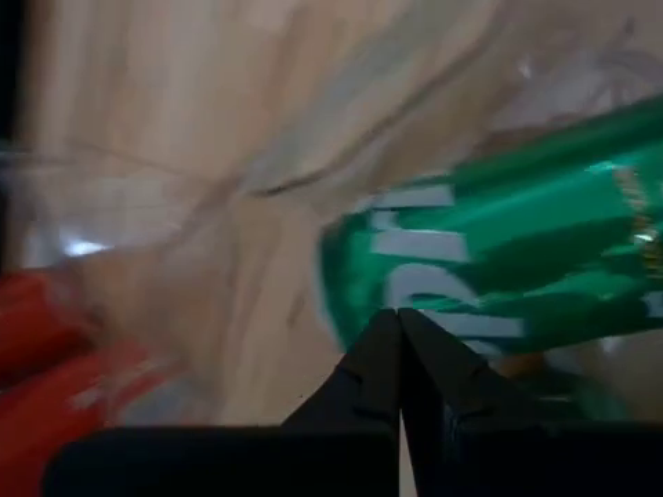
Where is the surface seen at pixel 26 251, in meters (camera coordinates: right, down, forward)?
(-0.190, 0.002, 0.285)

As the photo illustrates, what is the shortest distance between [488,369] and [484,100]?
0.435 ft

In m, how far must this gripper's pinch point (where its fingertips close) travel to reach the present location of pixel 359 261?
0.030

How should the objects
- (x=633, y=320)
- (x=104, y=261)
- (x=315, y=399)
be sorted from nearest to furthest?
1. (x=315, y=399)
2. (x=633, y=320)
3. (x=104, y=261)

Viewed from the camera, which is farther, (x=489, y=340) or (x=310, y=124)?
(x=310, y=124)

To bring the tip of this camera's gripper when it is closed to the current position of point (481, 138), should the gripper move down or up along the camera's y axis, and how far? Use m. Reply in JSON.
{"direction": "up", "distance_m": 0.064}

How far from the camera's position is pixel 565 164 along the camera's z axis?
11.0 cm

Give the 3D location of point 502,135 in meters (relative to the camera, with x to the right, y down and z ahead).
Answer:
(0.067, -0.044, 0.173)

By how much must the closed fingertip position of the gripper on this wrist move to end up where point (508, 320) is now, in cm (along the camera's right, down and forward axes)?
(3.2, -0.1, 0.7)

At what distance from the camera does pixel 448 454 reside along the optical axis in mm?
64

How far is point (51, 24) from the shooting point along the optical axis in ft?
0.813

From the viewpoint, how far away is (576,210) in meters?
0.106

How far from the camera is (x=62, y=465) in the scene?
36 millimetres

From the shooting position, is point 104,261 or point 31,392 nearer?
point 31,392

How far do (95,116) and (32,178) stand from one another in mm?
64

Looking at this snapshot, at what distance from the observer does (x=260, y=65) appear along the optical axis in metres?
0.206

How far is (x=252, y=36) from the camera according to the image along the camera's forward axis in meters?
0.205

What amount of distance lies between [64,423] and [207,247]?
0.098 meters

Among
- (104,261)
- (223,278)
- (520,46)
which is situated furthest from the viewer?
(104,261)

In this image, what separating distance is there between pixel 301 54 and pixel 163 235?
0.390ft

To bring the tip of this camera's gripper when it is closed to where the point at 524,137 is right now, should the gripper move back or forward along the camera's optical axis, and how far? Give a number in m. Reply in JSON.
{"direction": "forward", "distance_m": 0.061}

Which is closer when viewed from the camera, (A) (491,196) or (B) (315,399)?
(B) (315,399)

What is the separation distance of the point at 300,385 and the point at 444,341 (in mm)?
159

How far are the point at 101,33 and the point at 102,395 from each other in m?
0.182

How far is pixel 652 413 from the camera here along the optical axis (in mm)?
169

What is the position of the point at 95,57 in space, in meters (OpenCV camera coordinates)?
(-0.124, -0.101, 0.241)

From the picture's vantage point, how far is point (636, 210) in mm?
101
